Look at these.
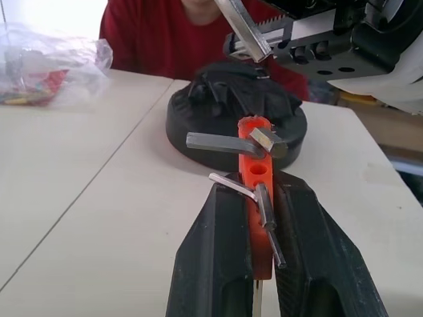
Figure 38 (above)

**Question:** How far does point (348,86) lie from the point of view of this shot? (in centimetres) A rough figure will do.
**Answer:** 14

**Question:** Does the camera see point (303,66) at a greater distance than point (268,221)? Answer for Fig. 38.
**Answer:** yes

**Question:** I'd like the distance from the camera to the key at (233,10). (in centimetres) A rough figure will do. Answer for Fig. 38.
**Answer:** 9

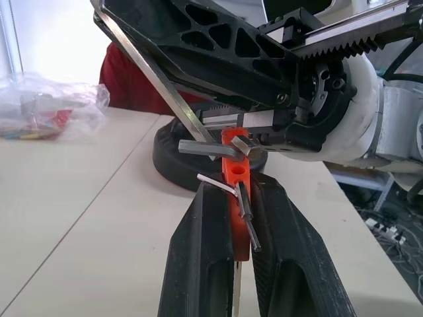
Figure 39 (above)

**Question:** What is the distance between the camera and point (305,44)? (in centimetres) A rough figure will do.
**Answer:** 10

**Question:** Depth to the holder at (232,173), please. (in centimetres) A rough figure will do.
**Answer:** 8

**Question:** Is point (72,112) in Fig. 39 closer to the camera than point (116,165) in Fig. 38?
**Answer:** no

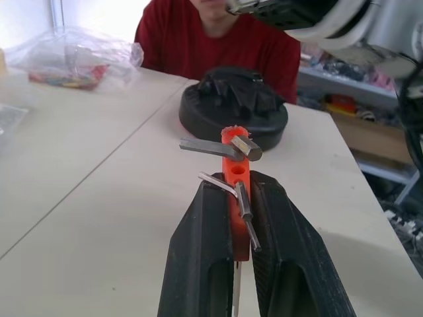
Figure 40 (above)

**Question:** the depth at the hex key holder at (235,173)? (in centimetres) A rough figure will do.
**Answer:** 9

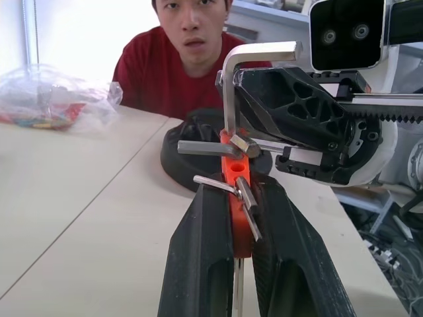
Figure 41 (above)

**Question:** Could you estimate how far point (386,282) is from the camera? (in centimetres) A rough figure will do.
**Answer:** 32

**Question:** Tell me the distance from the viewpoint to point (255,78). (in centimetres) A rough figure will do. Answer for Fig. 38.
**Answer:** 46

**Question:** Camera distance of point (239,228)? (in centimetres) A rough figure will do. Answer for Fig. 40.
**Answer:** 7

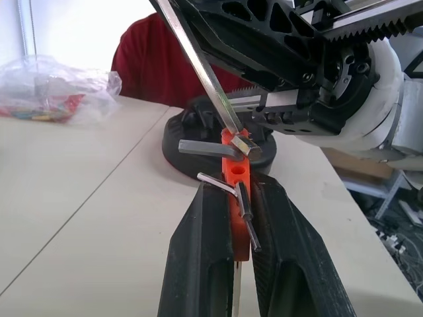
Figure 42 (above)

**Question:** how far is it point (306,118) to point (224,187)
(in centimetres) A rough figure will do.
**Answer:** 6

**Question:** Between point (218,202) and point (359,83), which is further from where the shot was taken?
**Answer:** point (359,83)

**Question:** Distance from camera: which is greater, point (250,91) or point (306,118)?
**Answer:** point (250,91)

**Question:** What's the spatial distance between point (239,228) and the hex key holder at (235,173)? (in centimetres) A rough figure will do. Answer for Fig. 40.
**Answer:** 2

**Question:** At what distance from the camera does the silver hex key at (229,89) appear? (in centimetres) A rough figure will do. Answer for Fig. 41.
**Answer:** 9

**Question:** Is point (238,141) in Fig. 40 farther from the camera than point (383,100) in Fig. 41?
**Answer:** no

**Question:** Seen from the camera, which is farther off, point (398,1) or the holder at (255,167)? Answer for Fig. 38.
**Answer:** point (398,1)

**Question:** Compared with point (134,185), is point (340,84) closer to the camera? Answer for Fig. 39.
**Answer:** yes

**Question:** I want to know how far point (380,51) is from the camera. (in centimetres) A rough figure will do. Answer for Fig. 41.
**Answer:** 14

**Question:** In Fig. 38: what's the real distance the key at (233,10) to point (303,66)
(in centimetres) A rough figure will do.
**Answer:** 5

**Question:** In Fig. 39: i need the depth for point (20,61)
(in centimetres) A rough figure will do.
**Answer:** 84

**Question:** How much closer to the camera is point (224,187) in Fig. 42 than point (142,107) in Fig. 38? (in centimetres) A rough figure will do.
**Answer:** 45

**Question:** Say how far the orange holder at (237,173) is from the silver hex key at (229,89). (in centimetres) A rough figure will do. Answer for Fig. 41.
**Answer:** 3

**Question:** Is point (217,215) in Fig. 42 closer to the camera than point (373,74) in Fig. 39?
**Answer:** yes

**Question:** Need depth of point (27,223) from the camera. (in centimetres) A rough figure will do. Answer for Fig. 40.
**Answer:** 24

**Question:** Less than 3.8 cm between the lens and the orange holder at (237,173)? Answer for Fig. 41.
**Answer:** no

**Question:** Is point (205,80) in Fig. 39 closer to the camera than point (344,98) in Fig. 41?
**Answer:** yes

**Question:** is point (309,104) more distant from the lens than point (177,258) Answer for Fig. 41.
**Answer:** yes

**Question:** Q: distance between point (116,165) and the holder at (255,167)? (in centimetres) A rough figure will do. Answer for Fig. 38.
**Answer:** 31

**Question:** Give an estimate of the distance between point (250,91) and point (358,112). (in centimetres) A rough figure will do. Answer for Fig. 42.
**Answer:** 5

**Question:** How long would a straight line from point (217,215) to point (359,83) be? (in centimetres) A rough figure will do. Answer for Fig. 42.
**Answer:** 9

